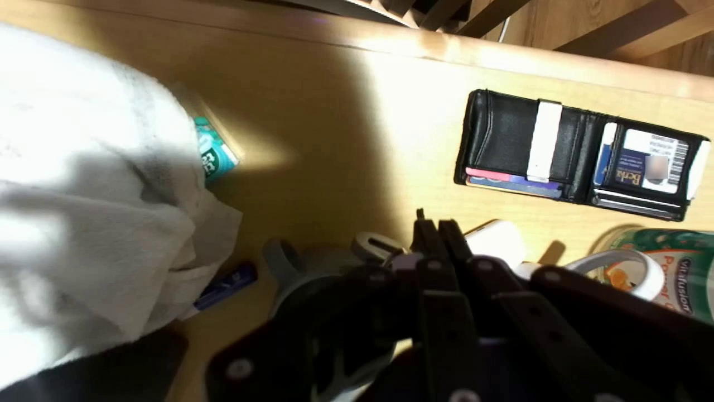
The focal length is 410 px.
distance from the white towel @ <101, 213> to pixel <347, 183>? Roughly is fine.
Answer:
My estimate is 19 cm.
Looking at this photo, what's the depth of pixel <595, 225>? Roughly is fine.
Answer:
39 cm or so.
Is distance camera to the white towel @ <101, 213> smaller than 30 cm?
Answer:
yep
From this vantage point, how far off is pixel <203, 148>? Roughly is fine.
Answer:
It's about 31 cm away.
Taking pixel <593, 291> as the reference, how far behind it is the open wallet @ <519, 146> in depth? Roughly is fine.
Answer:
It's 24 cm farther away.
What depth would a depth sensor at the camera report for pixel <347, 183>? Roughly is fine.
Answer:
Pixel <347, 183> sits about 35 cm away.
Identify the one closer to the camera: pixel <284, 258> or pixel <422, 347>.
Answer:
The nearer one is pixel <422, 347>.
